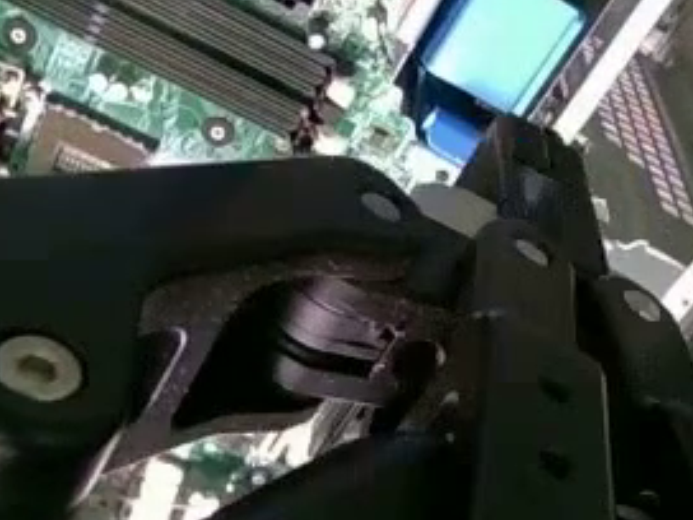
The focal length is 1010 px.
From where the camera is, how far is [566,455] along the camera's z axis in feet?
0.276

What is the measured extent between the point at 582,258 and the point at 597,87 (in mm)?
83

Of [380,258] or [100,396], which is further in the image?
[380,258]

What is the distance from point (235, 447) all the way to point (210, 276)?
379 millimetres

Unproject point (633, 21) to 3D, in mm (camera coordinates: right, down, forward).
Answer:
(57, -48, 196)

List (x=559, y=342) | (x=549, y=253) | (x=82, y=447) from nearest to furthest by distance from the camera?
(x=82, y=447) → (x=559, y=342) → (x=549, y=253)

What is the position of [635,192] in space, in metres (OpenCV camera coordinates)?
(0.071, -0.017, 0.242)

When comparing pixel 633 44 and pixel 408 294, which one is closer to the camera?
pixel 408 294

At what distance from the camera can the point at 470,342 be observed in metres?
0.099

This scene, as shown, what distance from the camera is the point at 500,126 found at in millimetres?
155

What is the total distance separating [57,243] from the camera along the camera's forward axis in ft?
0.287

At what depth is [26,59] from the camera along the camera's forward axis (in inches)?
14.42

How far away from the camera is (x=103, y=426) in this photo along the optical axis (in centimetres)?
7.4

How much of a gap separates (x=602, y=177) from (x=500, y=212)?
0.112 meters

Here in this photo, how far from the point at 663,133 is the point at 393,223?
0.645ft

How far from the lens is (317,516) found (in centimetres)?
7.9

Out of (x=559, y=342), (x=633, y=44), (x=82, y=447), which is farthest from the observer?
(x=633, y=44)

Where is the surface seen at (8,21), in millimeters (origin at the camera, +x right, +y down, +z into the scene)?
(-115, -82, 358)

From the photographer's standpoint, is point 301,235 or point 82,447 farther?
point 301,235

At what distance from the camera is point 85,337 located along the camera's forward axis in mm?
79

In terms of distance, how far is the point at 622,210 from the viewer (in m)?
0.232

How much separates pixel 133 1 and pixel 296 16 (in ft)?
0.177

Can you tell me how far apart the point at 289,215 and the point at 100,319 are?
0.029 metres
